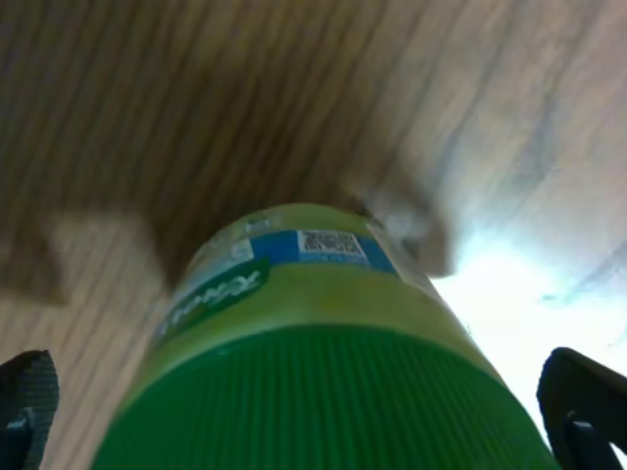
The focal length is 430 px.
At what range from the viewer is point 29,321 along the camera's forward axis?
0.116m

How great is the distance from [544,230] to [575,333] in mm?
37

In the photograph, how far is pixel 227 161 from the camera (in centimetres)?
10.5

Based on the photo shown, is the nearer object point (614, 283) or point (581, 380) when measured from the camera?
point (581, 380)

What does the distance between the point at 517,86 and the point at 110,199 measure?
0.345ft

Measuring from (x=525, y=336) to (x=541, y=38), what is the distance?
83 mm

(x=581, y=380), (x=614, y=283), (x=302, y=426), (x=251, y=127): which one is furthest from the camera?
(x=614, y=283)

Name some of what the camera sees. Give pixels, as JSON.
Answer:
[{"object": "small green-capped bottle", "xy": [299, 280]}]

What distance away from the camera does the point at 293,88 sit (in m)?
0.100

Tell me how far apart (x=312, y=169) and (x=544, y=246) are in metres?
0.068

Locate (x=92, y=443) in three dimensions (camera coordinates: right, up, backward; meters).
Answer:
(-0.070, -0.065, -0.131)

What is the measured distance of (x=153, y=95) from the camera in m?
0.099

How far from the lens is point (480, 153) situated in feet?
0.357

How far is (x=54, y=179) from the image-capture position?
103 mm

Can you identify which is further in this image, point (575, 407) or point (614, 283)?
point (614, 283)

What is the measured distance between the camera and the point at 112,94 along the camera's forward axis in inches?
3.85

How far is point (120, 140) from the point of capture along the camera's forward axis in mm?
101

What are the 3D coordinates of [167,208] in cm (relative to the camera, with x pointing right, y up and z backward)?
(-3.7, 0.7, -10.8)
